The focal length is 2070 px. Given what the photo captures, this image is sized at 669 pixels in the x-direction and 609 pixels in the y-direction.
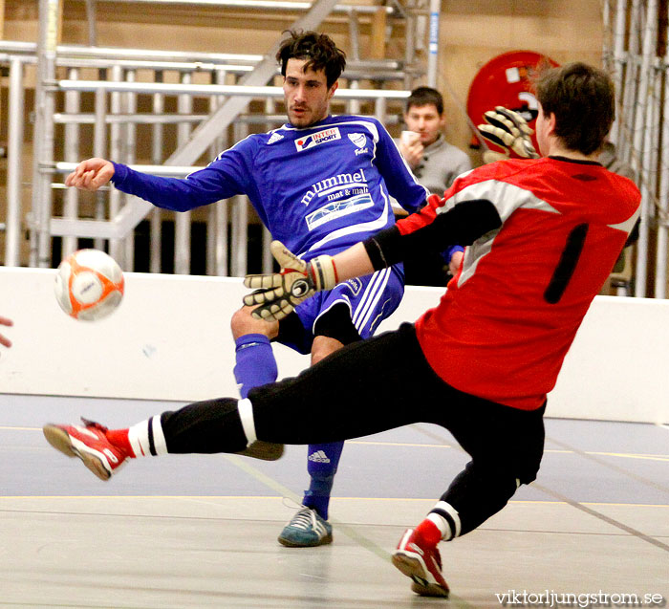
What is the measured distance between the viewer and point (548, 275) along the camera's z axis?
19.9ft

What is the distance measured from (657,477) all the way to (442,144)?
13.0 ft

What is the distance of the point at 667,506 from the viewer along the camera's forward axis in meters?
9.85

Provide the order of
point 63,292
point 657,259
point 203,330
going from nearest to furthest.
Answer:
point 63,292 → point 203,330 → point 657,259

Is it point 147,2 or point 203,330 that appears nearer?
point 203,330

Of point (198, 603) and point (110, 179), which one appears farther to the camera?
point (110, 179)

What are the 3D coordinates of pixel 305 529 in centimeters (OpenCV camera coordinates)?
(-11, 84, 777)

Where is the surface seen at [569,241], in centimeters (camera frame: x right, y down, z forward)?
(68, -18, 602)

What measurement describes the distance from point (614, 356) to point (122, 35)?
5.89m

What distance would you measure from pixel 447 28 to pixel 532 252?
1307 centimetres

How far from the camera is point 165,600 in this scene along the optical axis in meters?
6.20

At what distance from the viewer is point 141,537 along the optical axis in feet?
25.0

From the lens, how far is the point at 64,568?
22.1ft

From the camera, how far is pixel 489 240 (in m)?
6.11

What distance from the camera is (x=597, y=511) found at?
9484mm

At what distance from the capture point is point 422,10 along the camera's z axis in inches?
699

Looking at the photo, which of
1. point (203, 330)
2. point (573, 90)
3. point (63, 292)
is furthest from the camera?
point (203, 330)

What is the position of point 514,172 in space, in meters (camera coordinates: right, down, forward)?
(0.52, -0.38, 6.02)

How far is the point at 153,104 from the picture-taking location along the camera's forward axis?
17766 mm

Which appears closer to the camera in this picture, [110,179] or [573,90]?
[573,90]

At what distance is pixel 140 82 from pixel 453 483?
32.5 feet

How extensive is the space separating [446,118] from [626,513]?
9715 mm

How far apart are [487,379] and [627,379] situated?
879 cm
